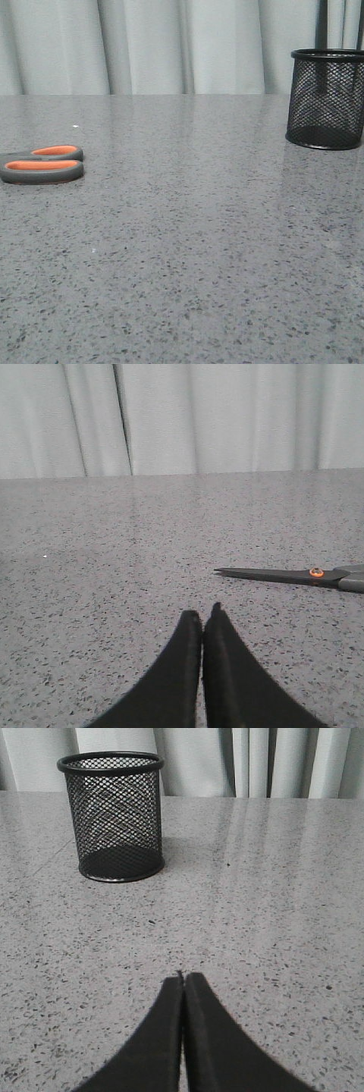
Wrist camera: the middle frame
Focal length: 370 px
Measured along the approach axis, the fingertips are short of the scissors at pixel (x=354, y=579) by 15.3 cm.
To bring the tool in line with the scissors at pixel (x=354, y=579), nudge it right.
